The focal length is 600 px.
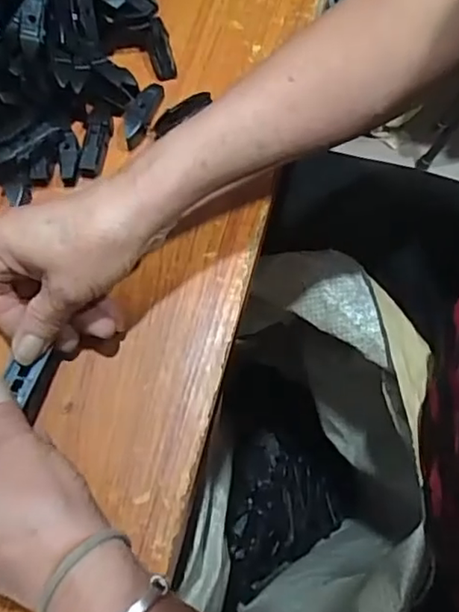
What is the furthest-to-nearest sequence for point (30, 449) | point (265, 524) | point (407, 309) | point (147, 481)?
point (265, 524) > point (407, 309) > point (147, 481) > point (30, 449)

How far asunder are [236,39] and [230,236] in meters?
0.170

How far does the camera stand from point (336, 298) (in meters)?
0.494

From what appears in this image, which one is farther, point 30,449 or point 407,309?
point 407,309

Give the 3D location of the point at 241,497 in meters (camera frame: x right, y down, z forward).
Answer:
(0.017, 0.256, 0.810)

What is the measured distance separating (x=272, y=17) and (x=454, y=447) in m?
0.352

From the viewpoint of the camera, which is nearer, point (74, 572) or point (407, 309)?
point (74, 572)

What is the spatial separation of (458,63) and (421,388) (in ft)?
0.789

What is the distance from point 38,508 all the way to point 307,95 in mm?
246

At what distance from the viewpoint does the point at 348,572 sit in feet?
1.726

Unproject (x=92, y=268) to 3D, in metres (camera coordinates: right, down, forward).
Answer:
(-0.073, -0.021, 0.327)

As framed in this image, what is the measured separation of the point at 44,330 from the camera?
1.157 feet

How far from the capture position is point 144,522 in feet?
1.163

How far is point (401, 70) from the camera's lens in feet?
1.034

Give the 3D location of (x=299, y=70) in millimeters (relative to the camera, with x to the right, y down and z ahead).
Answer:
(38, -128, 316)

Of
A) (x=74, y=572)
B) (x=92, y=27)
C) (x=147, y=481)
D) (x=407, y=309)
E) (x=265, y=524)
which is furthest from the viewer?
(x=265, y=524)

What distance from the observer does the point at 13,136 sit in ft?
1.311

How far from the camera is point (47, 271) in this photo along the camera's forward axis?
33.1 cm

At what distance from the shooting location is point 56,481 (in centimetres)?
28.9

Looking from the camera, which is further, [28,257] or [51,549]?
[28,257]

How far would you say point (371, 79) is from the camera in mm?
316

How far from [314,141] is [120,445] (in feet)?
0.703
